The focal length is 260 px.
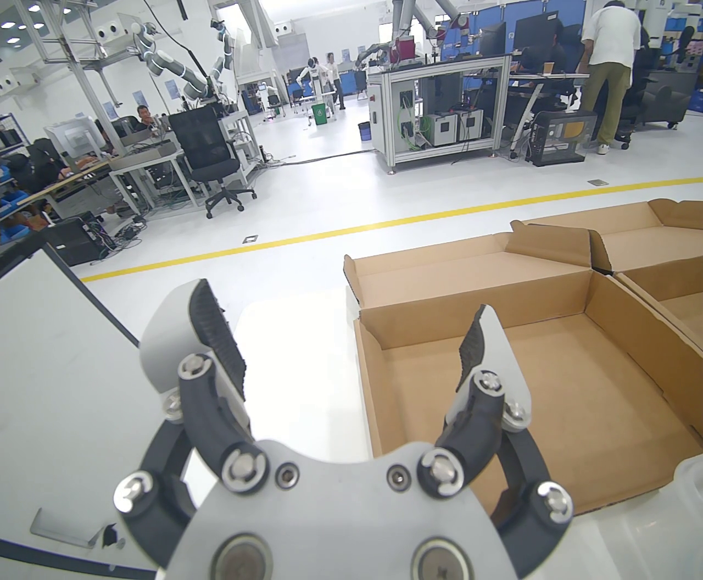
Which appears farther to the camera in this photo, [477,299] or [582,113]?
[582,113]

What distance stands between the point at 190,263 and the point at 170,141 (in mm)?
1909

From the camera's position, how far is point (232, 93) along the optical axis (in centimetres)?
392.0

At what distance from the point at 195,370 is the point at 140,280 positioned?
2738 millimetres

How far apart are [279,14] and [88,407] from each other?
742.1cm

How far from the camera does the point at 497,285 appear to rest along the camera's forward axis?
336 millimetres

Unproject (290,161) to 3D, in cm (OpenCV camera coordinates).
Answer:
(-80.1, -203.3, 398.6)

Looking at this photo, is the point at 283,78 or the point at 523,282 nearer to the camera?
the point at 523,282

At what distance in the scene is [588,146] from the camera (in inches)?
107.35

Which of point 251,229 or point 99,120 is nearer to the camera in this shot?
point 251,229

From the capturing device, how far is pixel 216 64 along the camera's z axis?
379.1 centimetres

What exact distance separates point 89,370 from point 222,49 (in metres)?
5.28

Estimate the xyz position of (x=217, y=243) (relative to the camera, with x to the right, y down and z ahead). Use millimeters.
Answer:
(-1199, -480, 2490)

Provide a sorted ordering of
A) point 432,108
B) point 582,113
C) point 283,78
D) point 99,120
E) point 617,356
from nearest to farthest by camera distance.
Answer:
point 617,356 → point 582,113 → point 432,108 → point 99,120 → point 283,78

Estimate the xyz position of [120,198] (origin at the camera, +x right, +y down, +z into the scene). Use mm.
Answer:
(-3201, -1380, 3616)

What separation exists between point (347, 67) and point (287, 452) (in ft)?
23.57

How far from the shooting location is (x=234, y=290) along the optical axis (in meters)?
1.86

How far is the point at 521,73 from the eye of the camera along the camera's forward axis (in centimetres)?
251.3

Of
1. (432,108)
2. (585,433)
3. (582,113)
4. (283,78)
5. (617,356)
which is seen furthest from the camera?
(283,78)

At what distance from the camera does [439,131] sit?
9.172ft

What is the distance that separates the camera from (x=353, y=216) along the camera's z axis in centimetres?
239.3

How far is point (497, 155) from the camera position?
114.35 inches

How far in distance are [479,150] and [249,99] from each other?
540.6 centimetres
